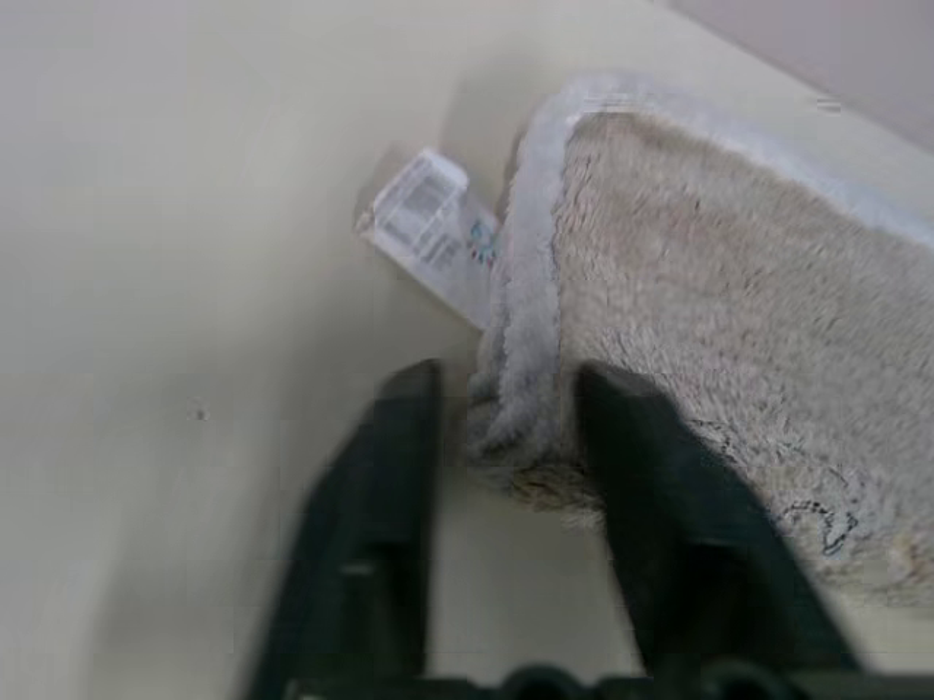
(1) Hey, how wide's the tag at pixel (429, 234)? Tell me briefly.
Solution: Edge to edge, the tag at pixel (429, 234) spans 28 millimetres.
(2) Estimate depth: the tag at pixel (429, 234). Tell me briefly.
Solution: The estimated depth of the tag at pixel (429, 234) from the camera is 116 millimetres.
